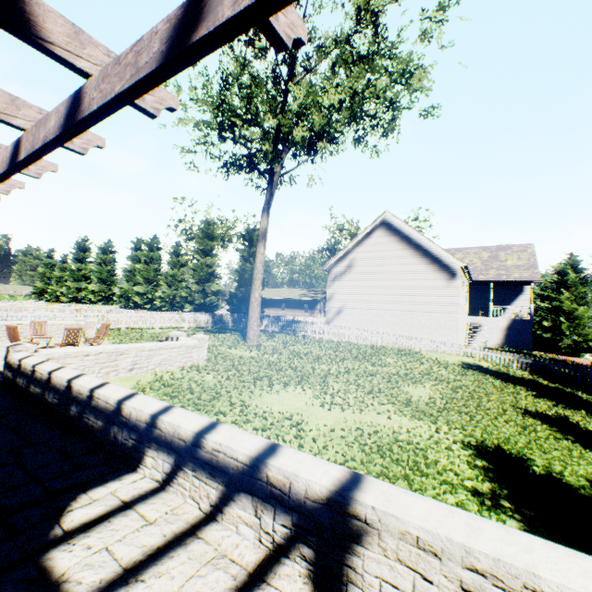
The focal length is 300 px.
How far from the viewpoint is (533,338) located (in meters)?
37.1

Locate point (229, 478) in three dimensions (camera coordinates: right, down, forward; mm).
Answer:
(-637, 1759, 2850)

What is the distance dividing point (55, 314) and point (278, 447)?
69.0ft

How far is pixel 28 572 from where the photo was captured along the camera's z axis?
2.25 m

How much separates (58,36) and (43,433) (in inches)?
216

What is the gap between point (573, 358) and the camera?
31750mm

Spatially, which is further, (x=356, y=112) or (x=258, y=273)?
(x=356, y=112)

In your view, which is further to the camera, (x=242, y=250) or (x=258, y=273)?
(x=242, y=250)

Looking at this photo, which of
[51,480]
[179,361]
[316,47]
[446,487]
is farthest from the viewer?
[316,47]

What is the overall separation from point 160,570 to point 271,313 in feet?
183

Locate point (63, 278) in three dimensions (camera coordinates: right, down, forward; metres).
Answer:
(-45.22, -3.33, 57.53)

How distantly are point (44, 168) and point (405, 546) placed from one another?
387cm

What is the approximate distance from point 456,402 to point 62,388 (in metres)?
9.80

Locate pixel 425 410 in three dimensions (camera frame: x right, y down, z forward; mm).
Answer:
(3497, 3074, 7965)

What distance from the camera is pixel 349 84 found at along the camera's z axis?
12.8 meters

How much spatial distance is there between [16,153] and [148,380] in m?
7.55

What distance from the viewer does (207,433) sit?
306cm

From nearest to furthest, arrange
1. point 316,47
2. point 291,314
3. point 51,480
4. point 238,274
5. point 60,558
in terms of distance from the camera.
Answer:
point 60,558
point 51,480
point 316,47
point 238,274
point 291,314

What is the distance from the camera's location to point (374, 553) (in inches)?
81.8

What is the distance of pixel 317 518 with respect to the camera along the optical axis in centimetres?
233

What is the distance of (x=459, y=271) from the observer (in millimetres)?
20547

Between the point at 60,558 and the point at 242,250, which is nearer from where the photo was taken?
the point at 60,558

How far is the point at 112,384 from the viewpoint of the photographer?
4434 millimetres
